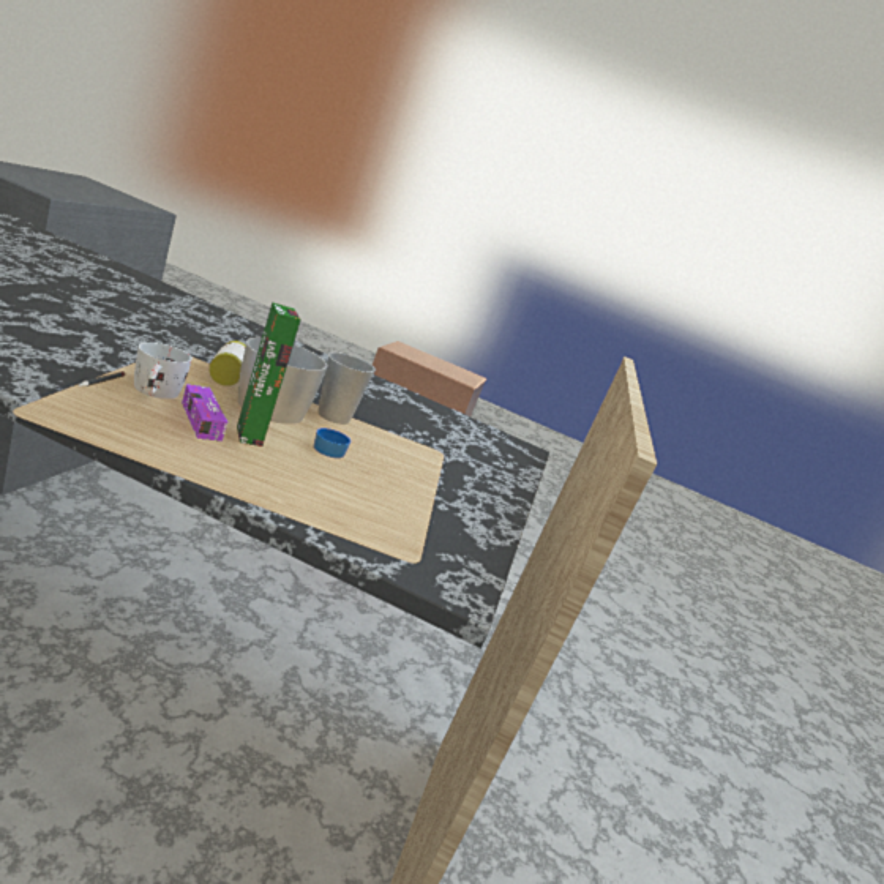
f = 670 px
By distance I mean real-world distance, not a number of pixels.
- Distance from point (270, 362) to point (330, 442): 16.9 centimetres
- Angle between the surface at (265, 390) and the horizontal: 90 deg
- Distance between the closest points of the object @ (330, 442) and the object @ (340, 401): 10.1 centimetres
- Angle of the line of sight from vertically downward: 72 deg
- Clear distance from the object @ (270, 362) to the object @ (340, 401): 16.4 centimetres
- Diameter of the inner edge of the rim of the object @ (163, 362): 7.5 centimetres
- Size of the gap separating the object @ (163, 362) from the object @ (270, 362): 10.9 centimetres
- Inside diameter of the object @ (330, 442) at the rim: 5.5 centimetres
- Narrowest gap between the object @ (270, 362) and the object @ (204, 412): 2.7 centimetres
